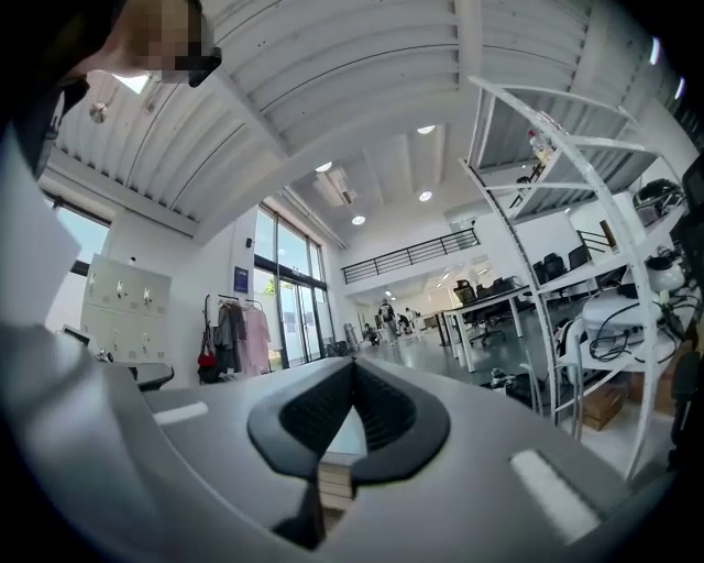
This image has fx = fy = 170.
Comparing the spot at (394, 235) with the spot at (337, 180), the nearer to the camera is the spot at (337, 180).
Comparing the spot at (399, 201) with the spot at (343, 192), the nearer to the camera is the spot at (343, 192).
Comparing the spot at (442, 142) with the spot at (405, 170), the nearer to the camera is the spot at (442, 142).
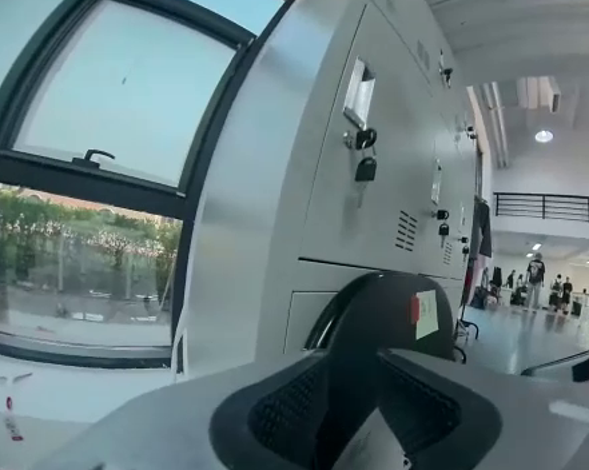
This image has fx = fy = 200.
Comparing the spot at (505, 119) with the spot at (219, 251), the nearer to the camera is the spot at (219, 251).
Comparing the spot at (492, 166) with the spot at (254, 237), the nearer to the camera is the spot at (254, 237).
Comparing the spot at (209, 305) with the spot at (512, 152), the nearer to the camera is the spot at (209, 305).
